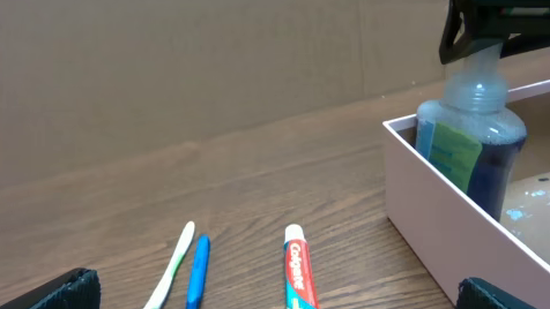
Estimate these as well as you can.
The z-distance from the camera to point column 215, row 82 is 57.8 cm.
The z-distance from the camera to point column 298, row 55 is 57.9 cm.
The z-distance from the camera to point column 354, row 120 is 57.1 cm.
